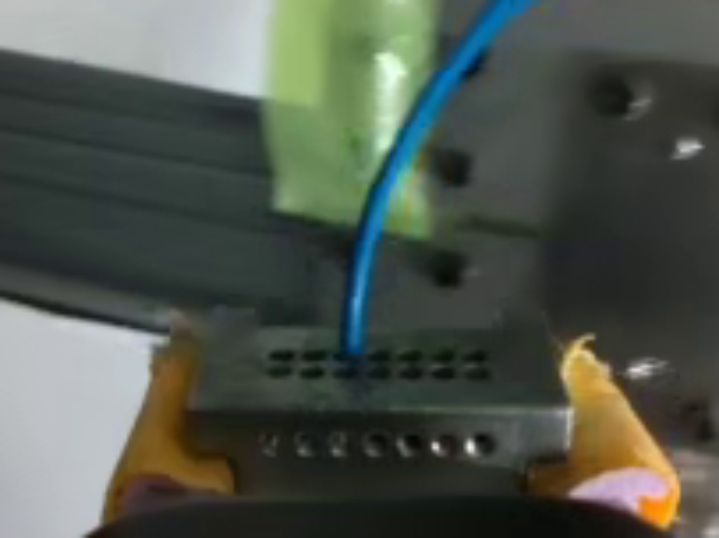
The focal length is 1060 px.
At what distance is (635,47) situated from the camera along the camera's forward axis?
0.884 ft

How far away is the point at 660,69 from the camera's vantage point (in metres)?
0.27

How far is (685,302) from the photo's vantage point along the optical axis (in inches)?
10.78

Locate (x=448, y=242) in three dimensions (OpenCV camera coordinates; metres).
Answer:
(0.025, -0.008, 0.302)

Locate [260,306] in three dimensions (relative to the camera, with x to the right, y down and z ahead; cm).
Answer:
(-3.1, 1.2, 33.6)

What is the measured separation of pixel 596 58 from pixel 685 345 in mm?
77

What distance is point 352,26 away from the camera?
0.972 ft

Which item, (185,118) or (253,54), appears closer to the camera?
(253,54)

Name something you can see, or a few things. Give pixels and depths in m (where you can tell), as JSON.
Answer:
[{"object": "connector", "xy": [377, 376]}, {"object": "bolted plate", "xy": [671, 214], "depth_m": 0.271}, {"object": "blue cable", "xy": [394, 164]}, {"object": "green tape", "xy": [359, 1], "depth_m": 0.294}]

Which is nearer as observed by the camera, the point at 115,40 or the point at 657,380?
the point at 657,380

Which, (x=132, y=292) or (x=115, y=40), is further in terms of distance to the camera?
(x=132, y=292)

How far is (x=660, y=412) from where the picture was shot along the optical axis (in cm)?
28.1

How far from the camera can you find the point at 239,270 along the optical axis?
338mm

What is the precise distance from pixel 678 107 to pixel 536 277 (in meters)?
0.06

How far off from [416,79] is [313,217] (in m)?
0.05

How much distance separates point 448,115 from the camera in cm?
29.4

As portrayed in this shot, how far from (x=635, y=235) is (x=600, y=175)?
0.059ft

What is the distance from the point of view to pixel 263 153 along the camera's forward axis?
1.068 feet
